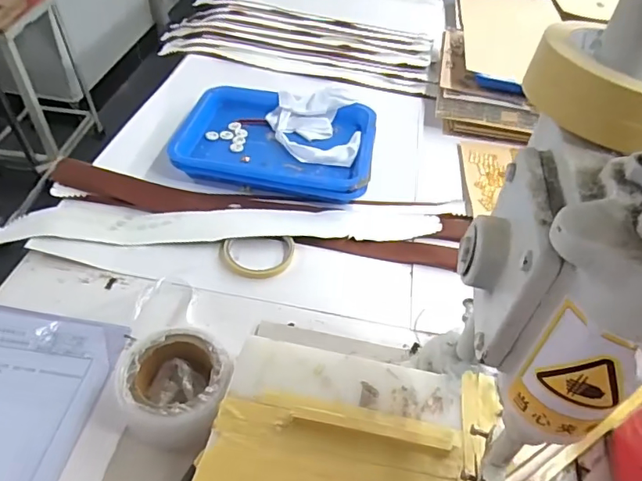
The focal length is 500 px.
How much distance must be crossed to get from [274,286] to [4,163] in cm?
146.8

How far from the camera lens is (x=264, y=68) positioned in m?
0.948

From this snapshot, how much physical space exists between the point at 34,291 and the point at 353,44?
771 millimetres

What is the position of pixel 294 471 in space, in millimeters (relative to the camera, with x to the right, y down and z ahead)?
(-21, 178, 387)

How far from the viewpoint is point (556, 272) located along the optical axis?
227 mm

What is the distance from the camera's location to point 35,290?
21.99 inches

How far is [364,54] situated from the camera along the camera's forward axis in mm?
1013

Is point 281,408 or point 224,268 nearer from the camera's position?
point 281,408

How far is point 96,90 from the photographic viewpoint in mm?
1809

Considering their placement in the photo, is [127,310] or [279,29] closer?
[127,310]

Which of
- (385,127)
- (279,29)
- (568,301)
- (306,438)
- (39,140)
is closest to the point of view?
(568,301)

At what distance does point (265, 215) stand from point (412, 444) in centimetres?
35.4

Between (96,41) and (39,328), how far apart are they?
5.029 ft

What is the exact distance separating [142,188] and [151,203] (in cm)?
3.2

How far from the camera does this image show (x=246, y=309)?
0.565 meters

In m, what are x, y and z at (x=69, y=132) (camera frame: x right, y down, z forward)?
(-0.861, -0.370, 1.714)

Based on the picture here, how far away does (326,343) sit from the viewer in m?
0.542

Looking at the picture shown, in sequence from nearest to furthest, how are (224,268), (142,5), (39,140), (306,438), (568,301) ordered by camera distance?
(568,301) < (306,438) < (224,268) < (39,140) < (142,5)

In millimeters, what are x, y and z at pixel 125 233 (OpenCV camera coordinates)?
(-242, -9, 621)

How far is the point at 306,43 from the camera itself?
1.028 metres

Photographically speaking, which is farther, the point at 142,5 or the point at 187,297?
the point at 142,5

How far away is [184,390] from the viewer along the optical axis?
468 millimetres

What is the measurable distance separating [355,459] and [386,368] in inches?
3.68
